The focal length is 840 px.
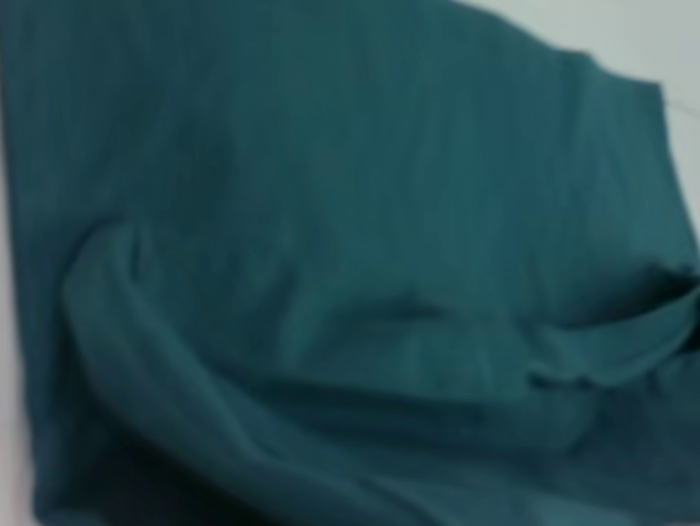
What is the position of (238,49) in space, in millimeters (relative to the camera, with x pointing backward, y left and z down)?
(-371, 50, -95)

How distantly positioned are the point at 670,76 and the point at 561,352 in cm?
36.8

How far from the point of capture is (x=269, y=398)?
32.0 centimetres

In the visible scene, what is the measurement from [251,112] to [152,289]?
0.334 ft

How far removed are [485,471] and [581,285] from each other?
16.1 centimetres

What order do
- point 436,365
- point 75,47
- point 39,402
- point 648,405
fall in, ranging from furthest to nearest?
point 648,405
point 436,365
point 75,47
point 39,402

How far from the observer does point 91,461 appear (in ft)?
0.874

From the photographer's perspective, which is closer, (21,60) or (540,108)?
(21,60)

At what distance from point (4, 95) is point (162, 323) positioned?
95mm

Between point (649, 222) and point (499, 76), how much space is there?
159 millimetres

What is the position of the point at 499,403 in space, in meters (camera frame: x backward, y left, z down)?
(-0.409, -0.072, 0.068)

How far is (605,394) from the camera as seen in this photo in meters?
0.475

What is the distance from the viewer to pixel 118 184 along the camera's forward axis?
303 mm

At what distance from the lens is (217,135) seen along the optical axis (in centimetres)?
34.4

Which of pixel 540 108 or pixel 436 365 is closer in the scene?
pixel 436 365

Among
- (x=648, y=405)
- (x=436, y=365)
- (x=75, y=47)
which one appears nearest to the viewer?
(x=75, y=47)

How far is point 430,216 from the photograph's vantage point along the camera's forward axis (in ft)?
1.402

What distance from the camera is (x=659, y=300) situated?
55.8 centimetres

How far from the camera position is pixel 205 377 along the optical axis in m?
0.296

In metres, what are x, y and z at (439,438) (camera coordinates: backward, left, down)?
(-0.379, -0.040, 0.078)

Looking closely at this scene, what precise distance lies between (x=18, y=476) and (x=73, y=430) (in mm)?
21

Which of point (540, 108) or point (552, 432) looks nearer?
point (552, 432)

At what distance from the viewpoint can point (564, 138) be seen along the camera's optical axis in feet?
1.801
